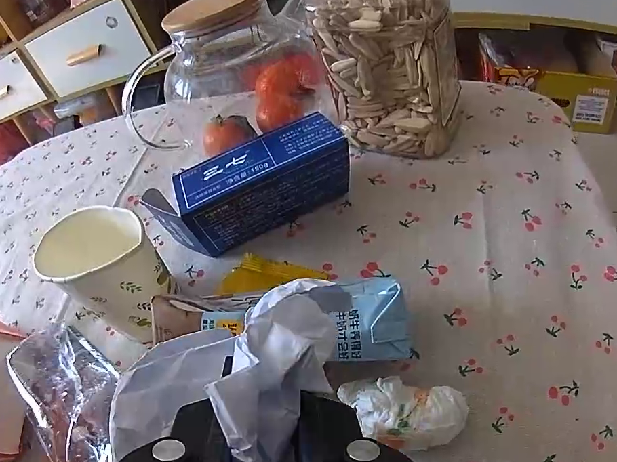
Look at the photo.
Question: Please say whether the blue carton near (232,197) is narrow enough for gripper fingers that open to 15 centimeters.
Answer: Yes.

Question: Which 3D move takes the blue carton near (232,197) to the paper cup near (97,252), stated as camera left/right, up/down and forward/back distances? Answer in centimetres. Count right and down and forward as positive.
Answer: [-8.1, 3.2, -0.9]

